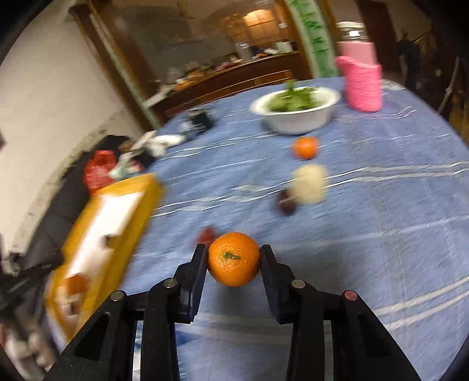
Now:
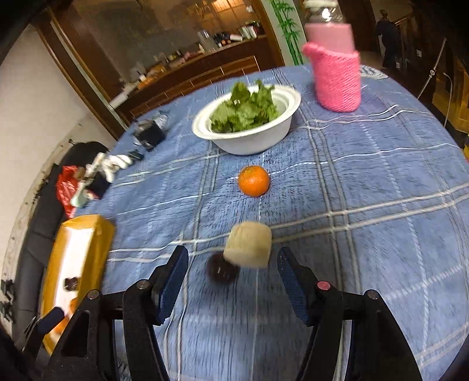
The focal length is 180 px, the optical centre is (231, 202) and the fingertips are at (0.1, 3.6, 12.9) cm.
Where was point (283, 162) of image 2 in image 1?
[324, 140]
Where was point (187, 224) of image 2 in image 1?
[246, 179]
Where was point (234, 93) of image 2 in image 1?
[286, 89]
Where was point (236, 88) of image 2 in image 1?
[288, 84]
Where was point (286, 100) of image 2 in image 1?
[325, 97]
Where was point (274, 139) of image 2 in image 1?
[316, 124]
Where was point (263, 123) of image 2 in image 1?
[311, 108]
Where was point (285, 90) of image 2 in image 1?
[325, 90]
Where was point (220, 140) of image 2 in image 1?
[279, 116]
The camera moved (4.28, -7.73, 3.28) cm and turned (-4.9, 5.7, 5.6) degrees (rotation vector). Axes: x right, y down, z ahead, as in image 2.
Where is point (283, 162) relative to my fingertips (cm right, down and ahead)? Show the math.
In image 1: (324, 140)
Lens distortion: too large to triangulate
Depth ≈ 20.3 cm
Right of the camera ≈ 6.1 cm
Down from the camera ≈ -4.6 cm
From the fingertips = (right, down, depth) - fingertips = (6.1, -4.6, 20.3) - (0.1, 3.6, 12.9) = (6.0, -8.2, 7.4) cm
Between the fingers? no
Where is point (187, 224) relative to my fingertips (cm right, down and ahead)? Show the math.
In image 1: (246, 179)
Lens distortion: small
With the camera's turn undone = (246, 179) rotated by (4.9, -5.7, -5.6) degrees = (225, 163)
Parallax in y = 163 - 224 = -61 px
Pixels from centre = 163 - 202 = -39 px
Depth = (focal length · move down - pixels from centre · move ahead) / parallax = (180 · (-7.73) - (-39) · 3.28) / (-61) = (-1391.4 - (-127.92)) / (-61) = -1263.48 / (-61) = 20.7 cm
Right of the camera ≈ -5.2 cm
Down from the camera ≈ 2.7 cm
From the fingertips = (right, down, depth) - fingertips = (-5.2, 2.7, 20.7) - (0.1, 3.6, 12.9) = (-5.3, -0.9, 7.8) cm
Between the fingers? no
